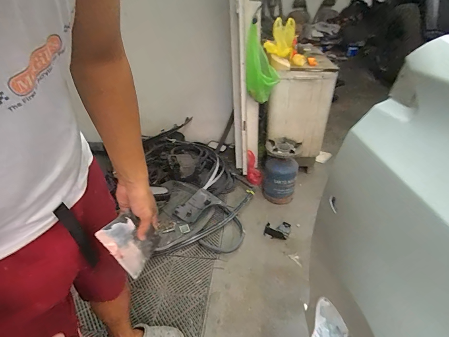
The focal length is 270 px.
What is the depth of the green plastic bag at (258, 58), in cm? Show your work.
Edges: (253, 18), (263, 103)
True size ≈ 47.5 cm
Size in pixels = √((263 - 253)² + (103 - 18)²) = 86 px
Distance from the camera = focal length · true size / size in pixels = 270 · 47.5 / 86 = 149.1 cm
